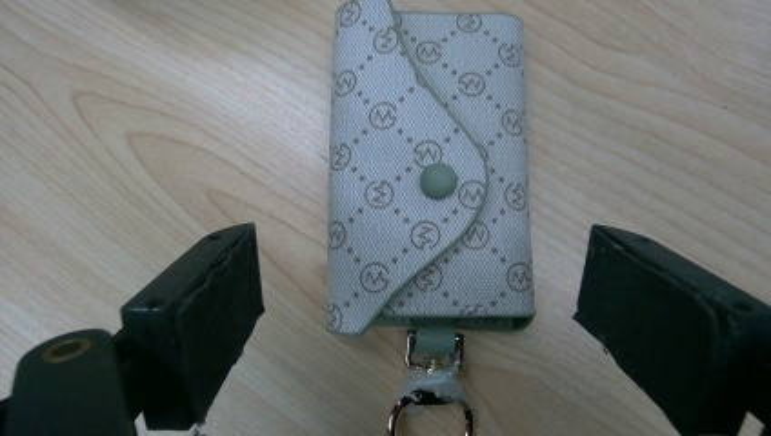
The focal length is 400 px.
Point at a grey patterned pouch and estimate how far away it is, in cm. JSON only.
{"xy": [431, 262], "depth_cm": 11.0}
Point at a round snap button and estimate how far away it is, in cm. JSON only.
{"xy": [437, 177], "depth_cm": 11.0}
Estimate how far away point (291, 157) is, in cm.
14.3
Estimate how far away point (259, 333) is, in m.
0.14
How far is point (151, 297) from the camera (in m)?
0.06
